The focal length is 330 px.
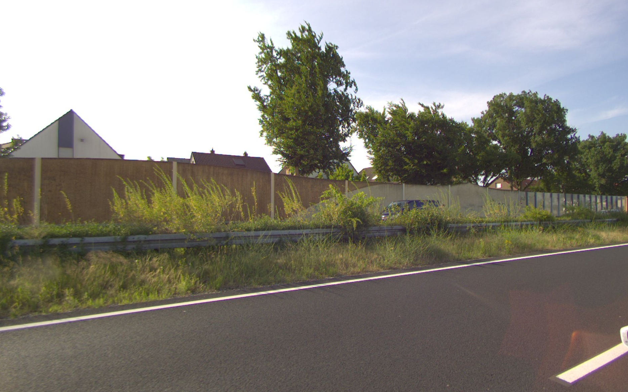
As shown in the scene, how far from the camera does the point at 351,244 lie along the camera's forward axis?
8364mm

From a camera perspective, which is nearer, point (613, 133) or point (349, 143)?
point (349, 143)

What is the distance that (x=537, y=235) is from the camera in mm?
11676

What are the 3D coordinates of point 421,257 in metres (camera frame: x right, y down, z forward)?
(2.80, 1.56, 8.61)

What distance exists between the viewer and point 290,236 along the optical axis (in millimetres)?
8735

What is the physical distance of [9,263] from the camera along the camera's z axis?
567 cm

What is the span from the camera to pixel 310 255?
25.1 feet

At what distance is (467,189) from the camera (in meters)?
32.7

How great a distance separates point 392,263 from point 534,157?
1839 inches

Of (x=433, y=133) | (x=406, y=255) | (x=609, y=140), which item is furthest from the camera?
(x=609, y=140)

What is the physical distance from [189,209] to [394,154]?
2945 centimetres

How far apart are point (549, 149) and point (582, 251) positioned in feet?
128

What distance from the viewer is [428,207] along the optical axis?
11843 mm

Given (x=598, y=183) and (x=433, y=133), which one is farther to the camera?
(x=598, y=183)

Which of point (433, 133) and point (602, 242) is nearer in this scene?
point (602, 242)

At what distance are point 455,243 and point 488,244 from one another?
1.21m

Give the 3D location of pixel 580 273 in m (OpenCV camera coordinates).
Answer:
(5.64, 1.57, 6.91)

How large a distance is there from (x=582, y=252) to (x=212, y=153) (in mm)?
41291

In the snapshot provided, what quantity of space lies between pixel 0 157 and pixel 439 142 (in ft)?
106

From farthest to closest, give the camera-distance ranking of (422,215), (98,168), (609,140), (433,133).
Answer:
(609,140) → (433,133) → (98,168) → (422,215)

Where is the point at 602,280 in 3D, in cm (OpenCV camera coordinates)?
(559, 157, 633)

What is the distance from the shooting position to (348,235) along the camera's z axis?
972 centimetres

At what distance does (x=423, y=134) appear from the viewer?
34.4 metres
